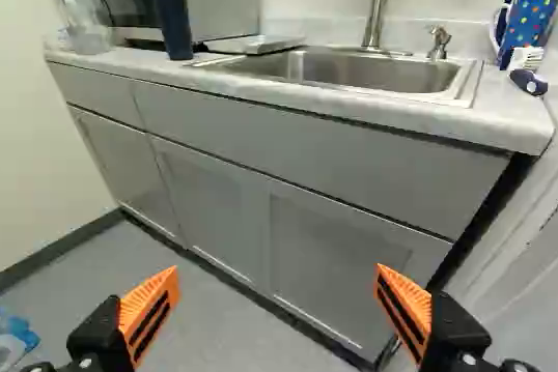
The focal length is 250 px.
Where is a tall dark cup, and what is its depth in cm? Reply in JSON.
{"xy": [170, 21], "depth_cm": 61.0}
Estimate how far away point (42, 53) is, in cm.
89.9
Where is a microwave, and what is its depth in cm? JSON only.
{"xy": [210, 4], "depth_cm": 75.9}
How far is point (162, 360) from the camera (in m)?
0.822
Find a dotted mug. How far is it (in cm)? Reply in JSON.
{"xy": [531, 21], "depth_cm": 49.6}
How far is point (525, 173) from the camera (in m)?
0.319
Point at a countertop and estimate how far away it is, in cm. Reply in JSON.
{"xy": [504, 114], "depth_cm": 31.3}
